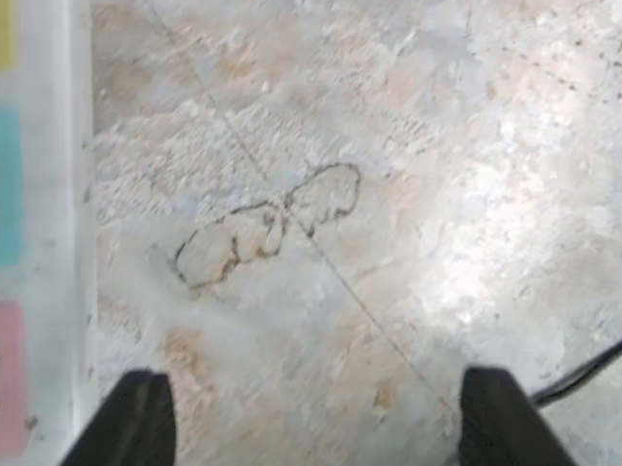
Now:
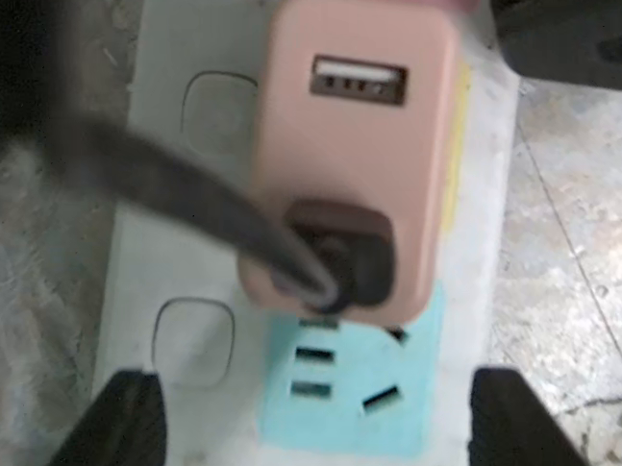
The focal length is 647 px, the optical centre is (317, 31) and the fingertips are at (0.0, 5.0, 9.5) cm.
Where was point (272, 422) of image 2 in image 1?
out of view
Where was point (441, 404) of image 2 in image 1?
[31, 214]
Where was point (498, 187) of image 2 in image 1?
[62, 23]
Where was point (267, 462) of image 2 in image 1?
out of view
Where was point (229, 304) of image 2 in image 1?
out of view
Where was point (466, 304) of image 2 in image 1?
[44, 128]
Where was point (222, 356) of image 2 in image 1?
out of view
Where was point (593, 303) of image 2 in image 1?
[226, 125]
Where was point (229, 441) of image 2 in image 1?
out of view
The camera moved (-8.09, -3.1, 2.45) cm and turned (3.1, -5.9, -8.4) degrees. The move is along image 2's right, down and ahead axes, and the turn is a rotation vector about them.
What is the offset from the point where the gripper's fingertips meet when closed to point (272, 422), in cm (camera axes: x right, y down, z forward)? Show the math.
In image 1: out of view, so can't triangulate
Depth: about 12.6 cm
Right of the camera: about -0.9 cm
Down from the camera: about 7.1 cm
From the fingertips = (right, down, depth) - fingertips = (-0.9, 7.1, 12.6) - (0.0, 5.0, 9.5) = (-0.9, 2.1, 3.1) cm
Is that point where the fingertips would close? no
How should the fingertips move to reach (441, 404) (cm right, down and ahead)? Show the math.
In image 1: (31, 214)
Lens distortion: small
Without the rotation = (31, 214) rotated by (-3.1, 5.9, 8.4) degrees = (79, 206)
Parallax in x = 79 - 441 = -362 px
Pixels from centre = 79 - 317 = -238 px
Depth = (focal length * move right - pixels from centre * move ahead) / parallax = (647 * (-8.09) - (-238) * 2.45) / (-362) = (-5234.23 - (-583.1)) / (-362) = -4651.13 / (-362) = 12.8 cm
Right of the camera: about 2.5 cm
Down from the camera: about 6.9 cm
From the fingertips = (right, down, depth) - fingertips = (2.5, 6.9, 12.8) - (0.0, 5.0, 9.5) = (2.5, 1.9, 3.3) cm
Is that point where the fingertips would close? no
